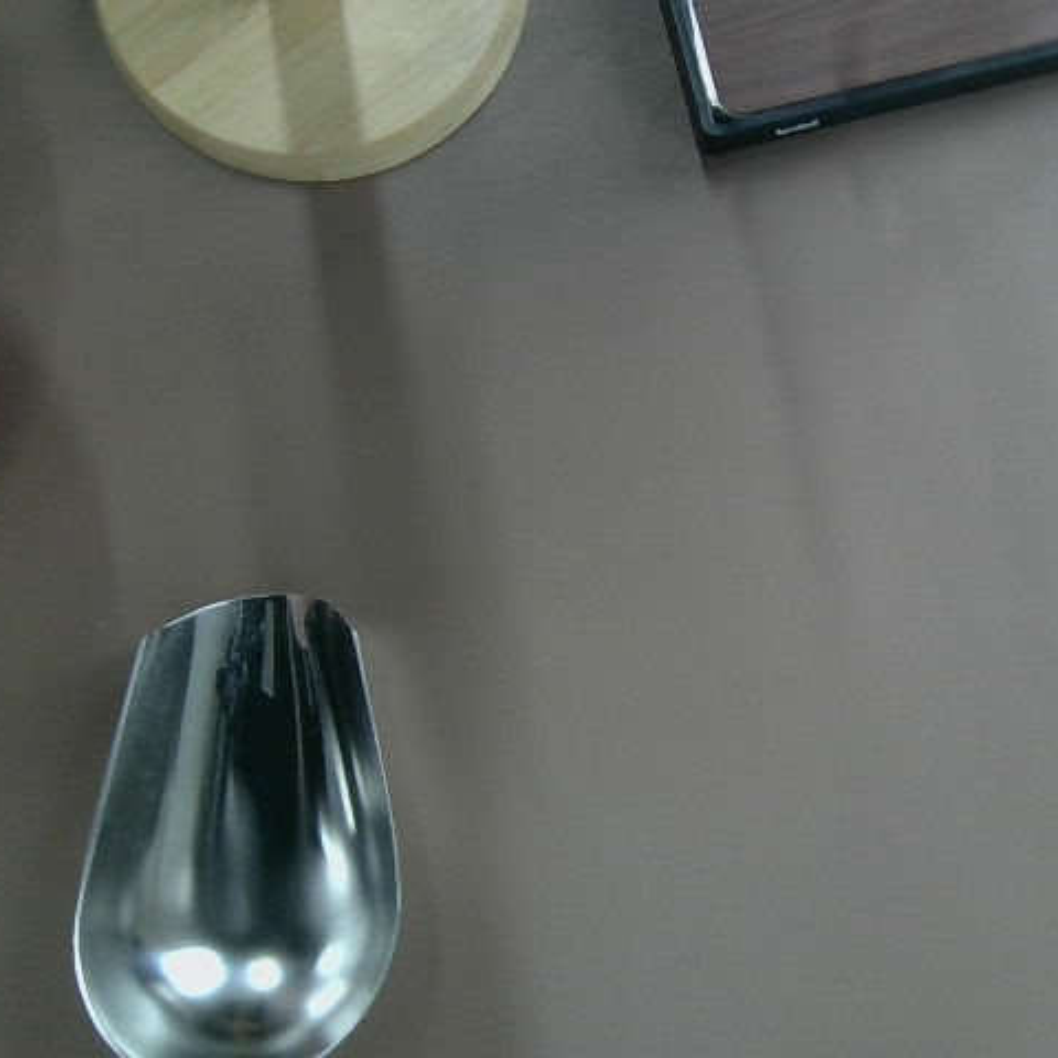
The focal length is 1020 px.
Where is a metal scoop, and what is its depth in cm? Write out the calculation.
Location: (234, 858)
Endpoints: (93, 825), (393, 825)
Size in pixels = 393 − 93 = 300 px
Physical size ≈ 9.1 cm
Distance = focal length × physical size ÷ size in pixels = 1020 × 9.1 ÷ 300 = 30.9 cm
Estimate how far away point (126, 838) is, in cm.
31.7
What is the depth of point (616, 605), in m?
0.355
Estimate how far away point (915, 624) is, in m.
0.358
